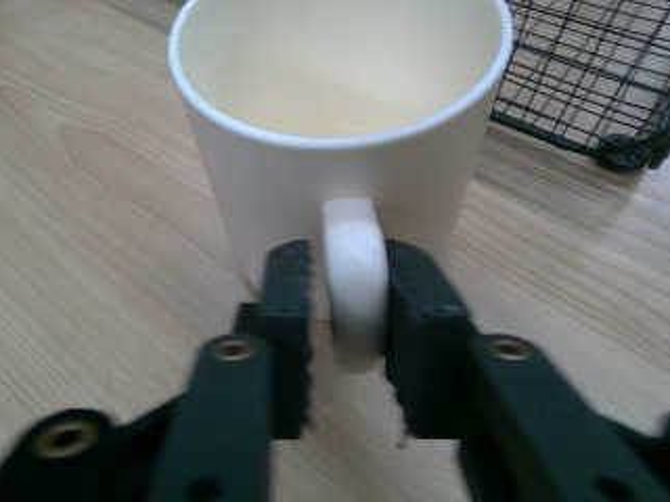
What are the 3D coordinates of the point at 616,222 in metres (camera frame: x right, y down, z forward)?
(0.109, -0.011, 0.183)

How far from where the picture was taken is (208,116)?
0.088 metres

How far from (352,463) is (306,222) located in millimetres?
84

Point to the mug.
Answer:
(340, 137)

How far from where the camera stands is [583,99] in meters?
0.210

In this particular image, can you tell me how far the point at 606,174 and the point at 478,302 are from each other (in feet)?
0.275

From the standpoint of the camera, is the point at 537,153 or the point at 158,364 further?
the point at 537,153

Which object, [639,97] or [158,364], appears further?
[639,97]

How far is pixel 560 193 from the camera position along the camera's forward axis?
0.192 metres

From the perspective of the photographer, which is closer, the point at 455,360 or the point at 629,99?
the point at 455,360

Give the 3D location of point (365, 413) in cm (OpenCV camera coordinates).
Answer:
(1.0, 5.3, 14.8)

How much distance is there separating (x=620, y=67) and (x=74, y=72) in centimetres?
28.4

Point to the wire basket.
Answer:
[618,74]

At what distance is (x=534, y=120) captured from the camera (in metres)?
0.204

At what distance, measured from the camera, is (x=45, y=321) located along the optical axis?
16.8 centimetres

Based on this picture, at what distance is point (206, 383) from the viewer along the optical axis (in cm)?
6.0

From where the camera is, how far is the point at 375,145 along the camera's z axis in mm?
83

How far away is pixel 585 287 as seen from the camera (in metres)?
0.169

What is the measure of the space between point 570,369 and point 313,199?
0.114 meters
